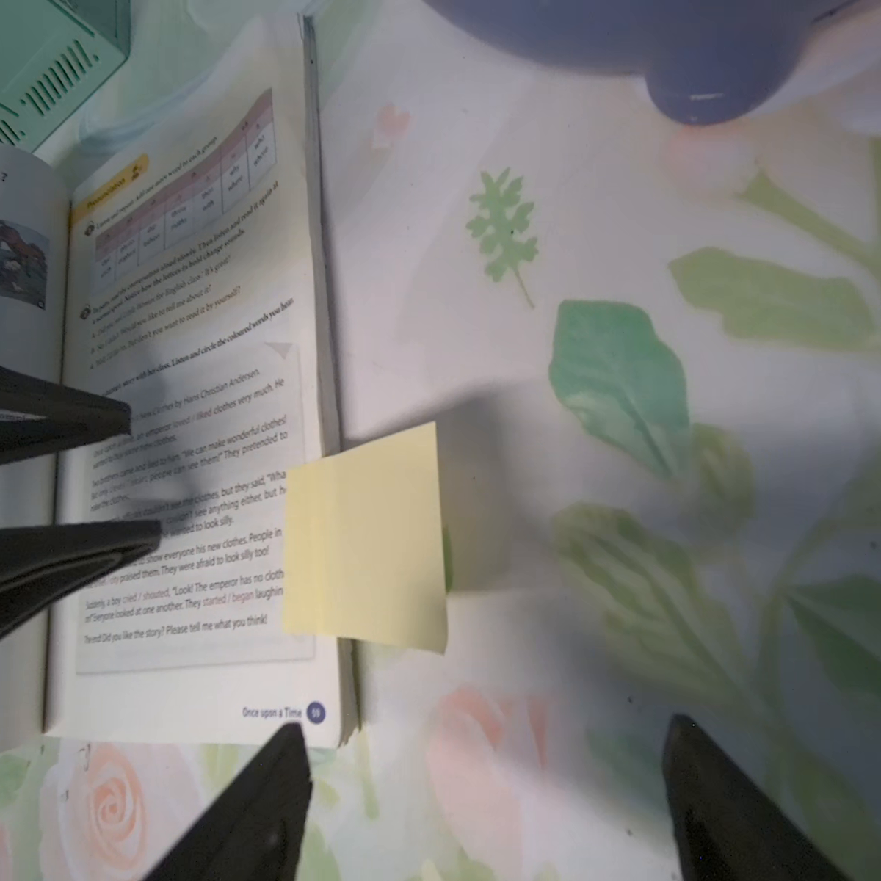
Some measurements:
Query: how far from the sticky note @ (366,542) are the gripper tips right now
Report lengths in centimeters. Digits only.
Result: 5.9
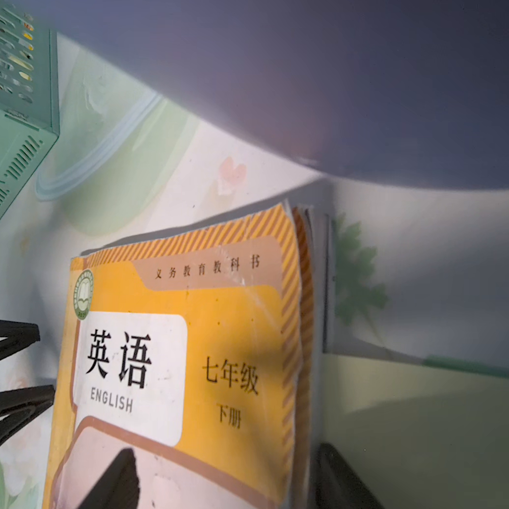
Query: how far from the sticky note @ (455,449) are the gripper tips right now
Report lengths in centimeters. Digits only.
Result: 6.3
